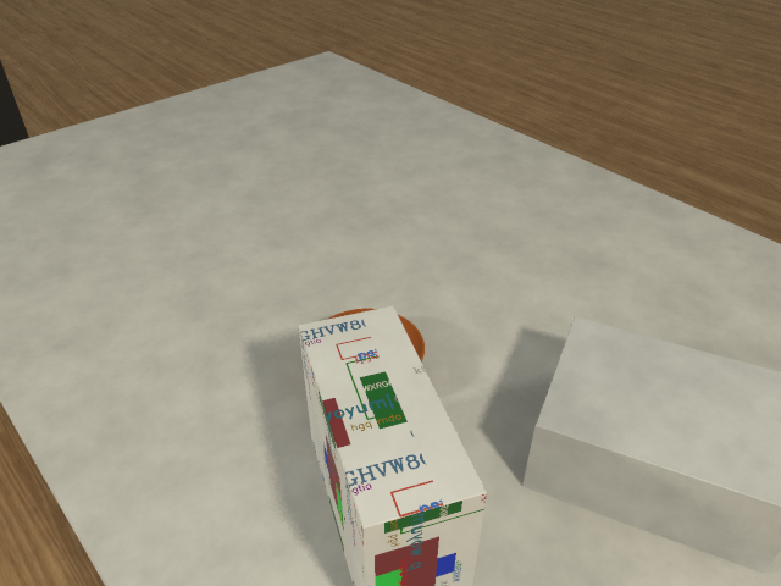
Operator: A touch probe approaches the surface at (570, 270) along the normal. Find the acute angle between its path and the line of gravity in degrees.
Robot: 0°
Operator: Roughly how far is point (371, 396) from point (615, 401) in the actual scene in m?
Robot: 0.23 m
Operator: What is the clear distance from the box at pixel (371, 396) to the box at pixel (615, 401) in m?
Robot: 0.09 m
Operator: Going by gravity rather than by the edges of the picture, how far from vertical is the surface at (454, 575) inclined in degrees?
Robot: 0°
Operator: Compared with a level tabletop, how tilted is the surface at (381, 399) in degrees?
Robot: 0°
